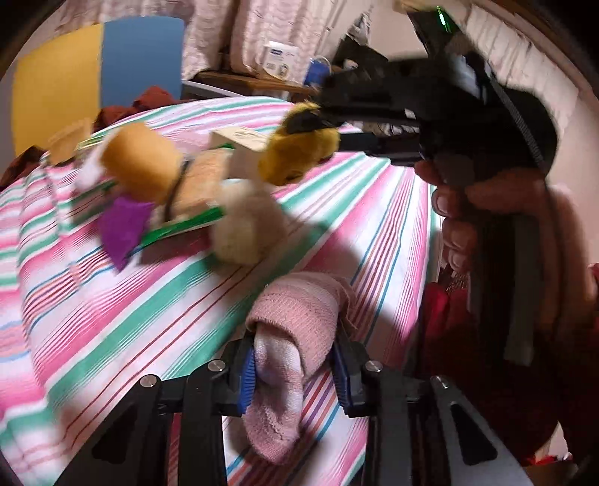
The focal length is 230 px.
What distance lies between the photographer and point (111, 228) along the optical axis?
12.7 centimetres

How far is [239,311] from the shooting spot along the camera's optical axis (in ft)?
0.480

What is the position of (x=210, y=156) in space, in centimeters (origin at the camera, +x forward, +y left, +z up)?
(18.0, 7.5, 9.2)

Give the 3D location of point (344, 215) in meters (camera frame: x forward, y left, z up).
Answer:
(0.269, -0.059, 0.054)

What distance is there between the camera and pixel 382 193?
35.6 centimetres

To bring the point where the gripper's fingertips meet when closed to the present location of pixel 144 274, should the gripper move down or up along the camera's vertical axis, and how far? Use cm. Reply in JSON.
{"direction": "up", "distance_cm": 2.5}

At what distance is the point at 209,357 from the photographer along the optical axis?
120 mm

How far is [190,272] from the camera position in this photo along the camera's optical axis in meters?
0.153

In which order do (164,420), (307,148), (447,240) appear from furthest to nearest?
(307,148) > (447,240) > (164,420)

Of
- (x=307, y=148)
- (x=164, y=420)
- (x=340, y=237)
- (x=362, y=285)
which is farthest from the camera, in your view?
(x=340, y=237)

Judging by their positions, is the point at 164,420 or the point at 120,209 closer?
the point at 164,420

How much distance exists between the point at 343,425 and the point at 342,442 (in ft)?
0.039

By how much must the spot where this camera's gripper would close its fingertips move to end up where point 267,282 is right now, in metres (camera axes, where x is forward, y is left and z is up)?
(0.039, 0.020, 0.018)

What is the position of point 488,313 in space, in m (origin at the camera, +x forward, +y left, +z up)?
(0.084, -0.098, -0.027)

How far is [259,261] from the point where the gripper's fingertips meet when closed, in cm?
6.6

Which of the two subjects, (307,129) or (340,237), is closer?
(307,129)

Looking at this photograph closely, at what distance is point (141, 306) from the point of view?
12.3 cm

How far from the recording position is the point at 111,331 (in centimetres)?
10.5

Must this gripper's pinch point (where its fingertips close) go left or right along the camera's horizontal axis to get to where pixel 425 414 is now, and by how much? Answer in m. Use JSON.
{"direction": "right", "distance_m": 0.046}

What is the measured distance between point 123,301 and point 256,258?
10.5cm

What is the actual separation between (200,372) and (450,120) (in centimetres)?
15.0

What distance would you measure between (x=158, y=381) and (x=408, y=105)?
0.540 ft

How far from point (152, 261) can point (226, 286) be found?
2.37 inches

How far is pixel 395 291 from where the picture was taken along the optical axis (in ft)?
0.690

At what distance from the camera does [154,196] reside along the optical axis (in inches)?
5.43

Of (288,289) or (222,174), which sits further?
(222,174)
